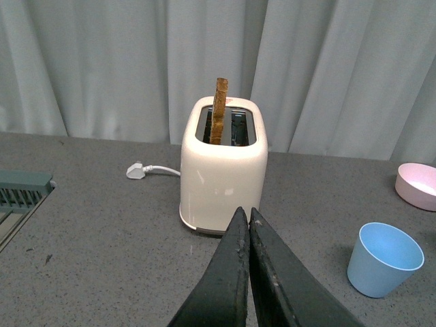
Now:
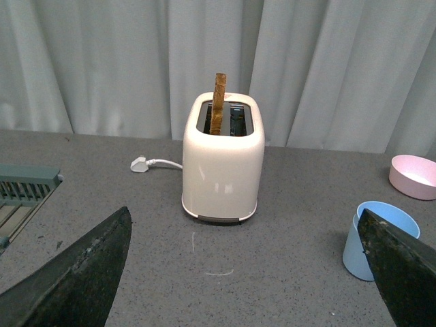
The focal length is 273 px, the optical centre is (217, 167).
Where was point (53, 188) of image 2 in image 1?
[45, 195]
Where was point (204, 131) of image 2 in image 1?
[204, 138]
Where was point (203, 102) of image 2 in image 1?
[203, 107]
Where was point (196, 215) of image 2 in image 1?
[194, 227]
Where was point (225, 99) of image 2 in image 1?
[226, 104]
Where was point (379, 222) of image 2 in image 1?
on the gripper
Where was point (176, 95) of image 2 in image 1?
[175, 98]
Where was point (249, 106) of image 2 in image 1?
[251, 112]
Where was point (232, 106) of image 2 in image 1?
[233, 112]
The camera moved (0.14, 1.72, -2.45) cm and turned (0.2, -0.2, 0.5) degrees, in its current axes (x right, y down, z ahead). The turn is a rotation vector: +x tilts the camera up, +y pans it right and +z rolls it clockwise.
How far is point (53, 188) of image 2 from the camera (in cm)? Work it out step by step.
In image 1: (45, 195)
Lens distortion: small
With the camera's turn undone = (45, 195) rotated by (-0.2, 0.2, -0.5) degrees = (47, 197)
Disparity in y = 197 - 188 = 9 px, too small to triangulate
Estimated depth ≈ 57.1 cm
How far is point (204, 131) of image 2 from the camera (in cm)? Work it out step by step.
In image 1: (204, 138)
Lens distortion: small
With the camera's turn undone = (204, 138) rotated by (-0.2, 0.2, -0.5) degrees = (205, 139)
Disparity in y = 139 - 131 = 8 px, too small to triangulate
Estimated depth ≈ 43.7 cm
